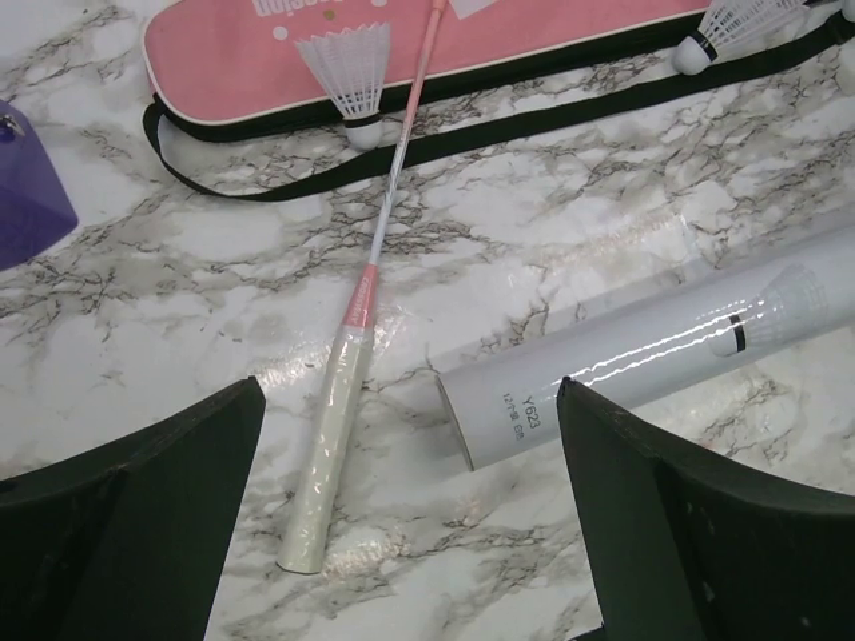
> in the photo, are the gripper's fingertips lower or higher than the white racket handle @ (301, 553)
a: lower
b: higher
b
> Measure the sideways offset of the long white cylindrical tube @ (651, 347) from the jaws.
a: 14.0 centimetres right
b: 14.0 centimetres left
a
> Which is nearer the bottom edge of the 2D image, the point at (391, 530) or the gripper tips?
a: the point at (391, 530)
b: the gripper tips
a
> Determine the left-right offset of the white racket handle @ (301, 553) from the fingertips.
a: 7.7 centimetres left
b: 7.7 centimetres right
a
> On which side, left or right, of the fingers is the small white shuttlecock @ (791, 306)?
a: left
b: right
b
